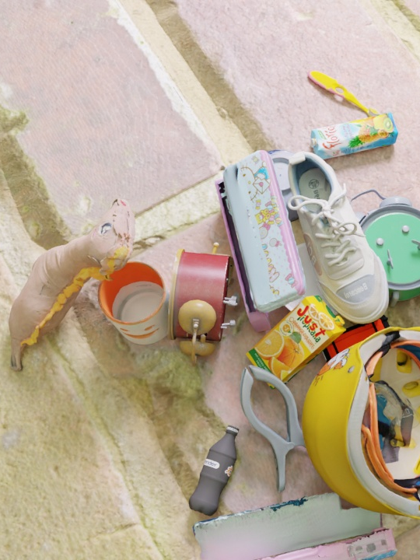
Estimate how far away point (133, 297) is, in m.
0.871
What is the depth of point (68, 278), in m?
0.831
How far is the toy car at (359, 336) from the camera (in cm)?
93.9
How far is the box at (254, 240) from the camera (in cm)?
92.9
